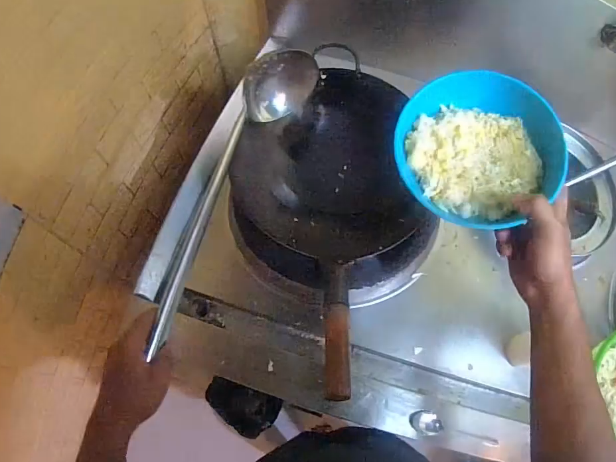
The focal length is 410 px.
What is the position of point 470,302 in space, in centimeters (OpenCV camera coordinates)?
(28.6, 12.0, 67.3)

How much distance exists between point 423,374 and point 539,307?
1.108 ft

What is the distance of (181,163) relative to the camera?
114.1 cm

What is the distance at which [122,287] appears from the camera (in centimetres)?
100.6

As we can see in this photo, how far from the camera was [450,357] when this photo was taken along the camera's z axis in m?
0.644

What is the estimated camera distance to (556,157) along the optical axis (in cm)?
35.6

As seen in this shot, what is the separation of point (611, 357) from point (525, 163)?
48.8cm

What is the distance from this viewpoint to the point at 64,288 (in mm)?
784

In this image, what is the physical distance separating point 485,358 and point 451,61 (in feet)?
2.134

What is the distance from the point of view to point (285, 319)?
684 mm

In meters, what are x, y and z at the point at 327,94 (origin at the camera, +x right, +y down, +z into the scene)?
(0.034, -0.252, 0.721)

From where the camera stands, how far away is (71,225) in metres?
0.770

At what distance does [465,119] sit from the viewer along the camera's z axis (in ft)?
1.363

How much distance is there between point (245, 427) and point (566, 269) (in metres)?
1.002

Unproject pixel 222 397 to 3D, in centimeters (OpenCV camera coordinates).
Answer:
(-24.3, 46.1, 106.2)

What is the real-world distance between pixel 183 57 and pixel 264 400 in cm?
93.6

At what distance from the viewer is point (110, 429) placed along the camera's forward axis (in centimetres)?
35.4
